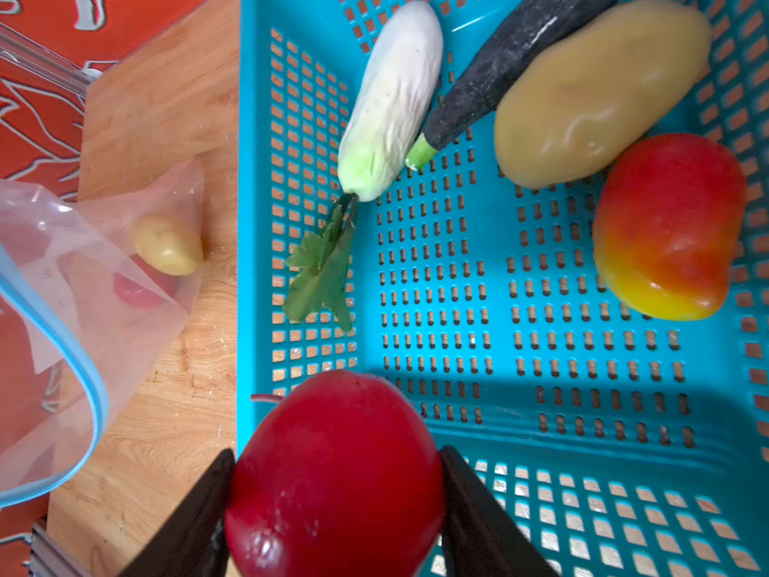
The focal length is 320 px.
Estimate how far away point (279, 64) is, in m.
0.229
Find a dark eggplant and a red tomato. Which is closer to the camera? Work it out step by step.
Dark eggplant: at (539, 22), depth ≈ 18.7 cm
Red tomato: at (337, 489), depth ≈ 7.3 cm
Compare the depths: 7.3 < 18.7
Closer: red tomato
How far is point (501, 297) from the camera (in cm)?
21.3
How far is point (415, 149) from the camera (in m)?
0.227
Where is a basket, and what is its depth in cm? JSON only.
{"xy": [629, 427], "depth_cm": 17.5}
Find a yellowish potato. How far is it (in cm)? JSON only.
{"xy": [164, 239], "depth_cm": 32.1}
